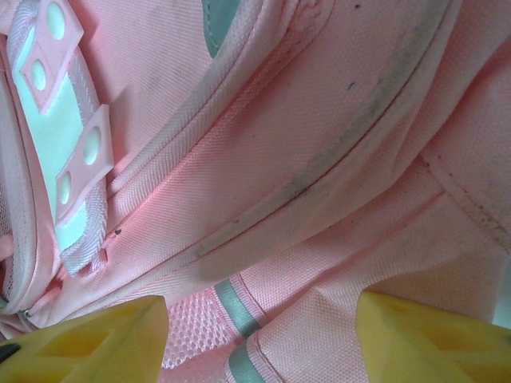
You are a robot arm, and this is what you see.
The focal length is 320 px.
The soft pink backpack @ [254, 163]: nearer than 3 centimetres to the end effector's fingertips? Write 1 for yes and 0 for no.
0
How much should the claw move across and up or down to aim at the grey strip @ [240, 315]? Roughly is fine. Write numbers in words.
Left: one centimetre, down: one centimetre
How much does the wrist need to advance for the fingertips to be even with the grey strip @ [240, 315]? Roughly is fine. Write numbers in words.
One centimetre
